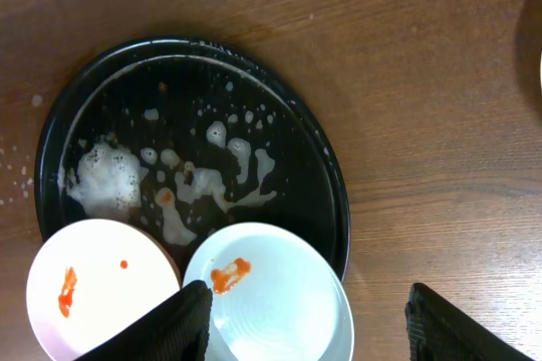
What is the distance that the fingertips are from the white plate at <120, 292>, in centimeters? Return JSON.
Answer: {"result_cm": 37}
